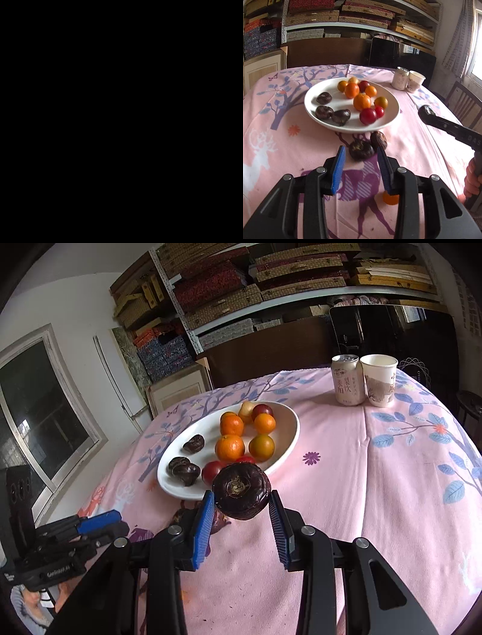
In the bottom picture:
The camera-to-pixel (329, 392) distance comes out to 36.7 centimeters.
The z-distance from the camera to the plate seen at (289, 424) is 29.2 centimeters.
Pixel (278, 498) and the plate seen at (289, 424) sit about 20.2 centimeters from each other.
